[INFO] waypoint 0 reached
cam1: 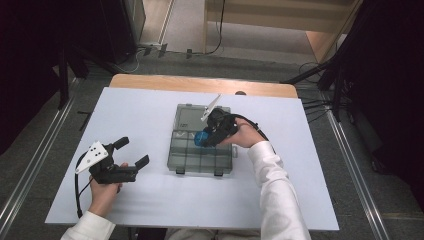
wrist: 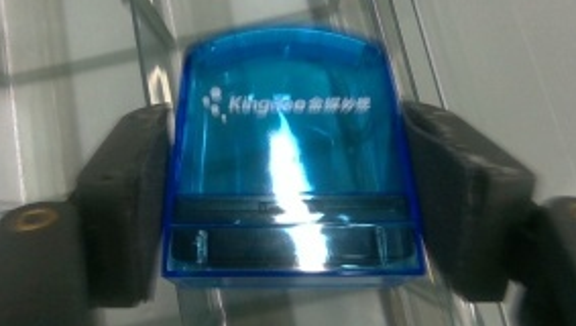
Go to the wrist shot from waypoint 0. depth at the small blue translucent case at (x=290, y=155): 4 inches
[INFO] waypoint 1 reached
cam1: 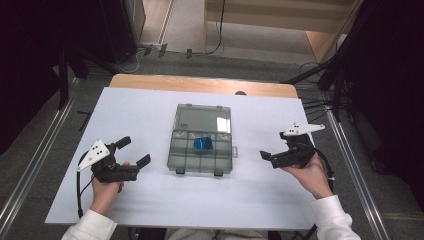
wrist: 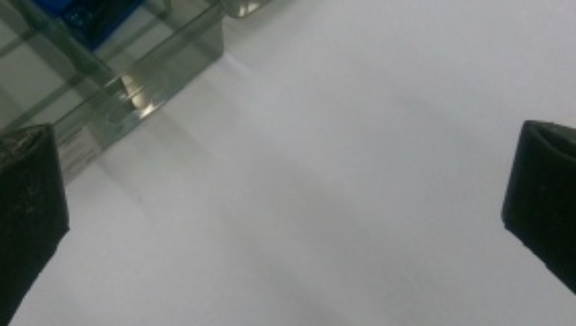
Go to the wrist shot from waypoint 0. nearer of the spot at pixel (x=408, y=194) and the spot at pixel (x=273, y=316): The spot at pixel (x=408, y=194)
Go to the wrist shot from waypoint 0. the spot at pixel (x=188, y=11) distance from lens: 6 inches
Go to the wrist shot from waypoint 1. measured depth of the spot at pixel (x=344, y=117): 9 inches
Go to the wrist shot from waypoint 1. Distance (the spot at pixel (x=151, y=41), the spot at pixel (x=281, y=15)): 3 inches
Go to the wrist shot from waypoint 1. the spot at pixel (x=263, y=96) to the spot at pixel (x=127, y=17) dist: 4 inches
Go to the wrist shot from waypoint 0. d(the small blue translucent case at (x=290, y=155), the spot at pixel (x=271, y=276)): 1 inch
